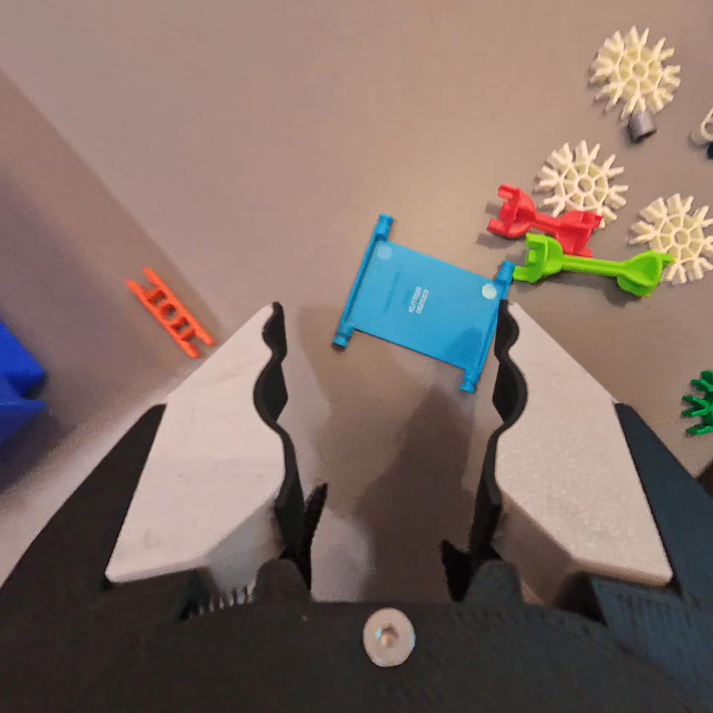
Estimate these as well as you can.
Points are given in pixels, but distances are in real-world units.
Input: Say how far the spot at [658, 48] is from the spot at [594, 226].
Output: About 88 millimeters, straight-line.
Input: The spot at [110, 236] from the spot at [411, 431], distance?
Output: I get 139 millimeters.
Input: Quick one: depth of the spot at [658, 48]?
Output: I'd say 166 millimeters.
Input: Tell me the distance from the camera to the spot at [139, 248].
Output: That's 169 millimeters.
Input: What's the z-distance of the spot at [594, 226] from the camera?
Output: About 159 millimeters from the camera.
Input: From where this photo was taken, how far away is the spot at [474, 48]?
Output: 172 millimeters, roughly.
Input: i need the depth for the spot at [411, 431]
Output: I'd say 166 millimeters.
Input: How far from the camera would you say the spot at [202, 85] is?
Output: It's 172 millimeters away.
